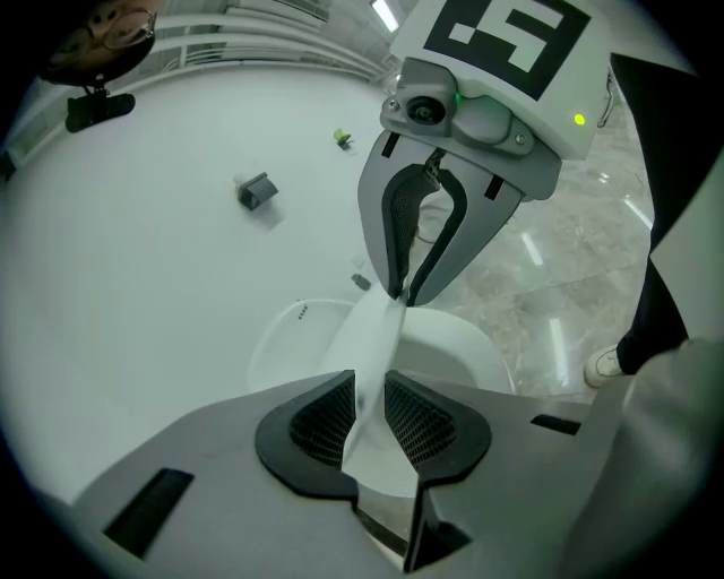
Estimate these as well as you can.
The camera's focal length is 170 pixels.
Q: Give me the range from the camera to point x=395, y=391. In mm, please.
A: 95 mm
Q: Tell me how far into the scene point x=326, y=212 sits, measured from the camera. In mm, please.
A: 1068 mm
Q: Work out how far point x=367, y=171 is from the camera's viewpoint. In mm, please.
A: 100 mm
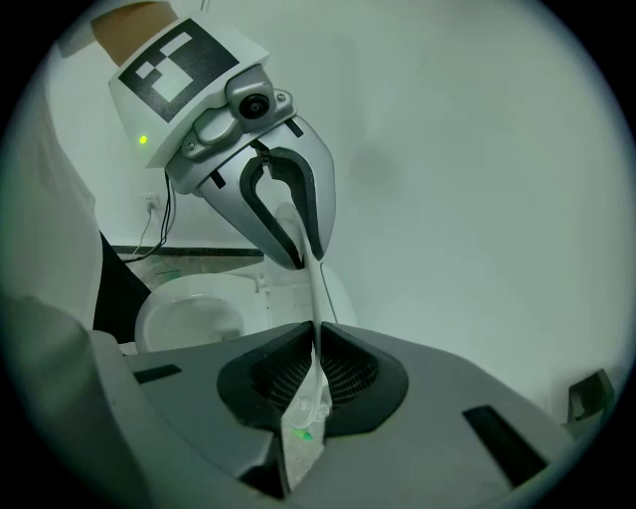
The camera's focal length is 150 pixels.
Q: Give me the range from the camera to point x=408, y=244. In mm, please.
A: 449 mm
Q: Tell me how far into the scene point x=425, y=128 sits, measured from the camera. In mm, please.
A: 351 mm
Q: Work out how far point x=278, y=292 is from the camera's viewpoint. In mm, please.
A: 430 mm
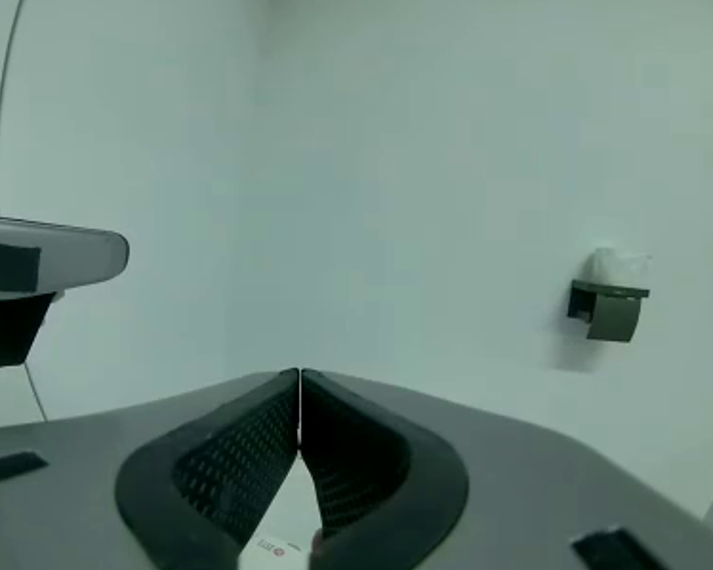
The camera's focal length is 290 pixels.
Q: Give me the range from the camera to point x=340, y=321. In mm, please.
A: 891 mm
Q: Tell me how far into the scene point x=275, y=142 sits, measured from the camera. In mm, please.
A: 881 mm
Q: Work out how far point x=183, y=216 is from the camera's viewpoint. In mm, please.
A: 681 mm
